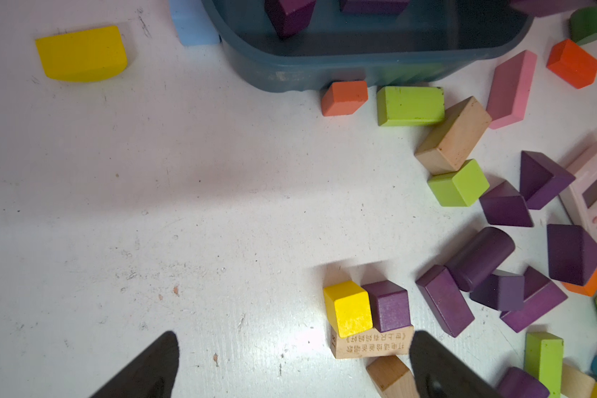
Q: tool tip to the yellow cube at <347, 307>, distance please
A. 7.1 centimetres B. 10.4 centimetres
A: B
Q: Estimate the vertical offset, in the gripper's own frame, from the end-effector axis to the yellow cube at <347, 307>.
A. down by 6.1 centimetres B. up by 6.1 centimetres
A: A
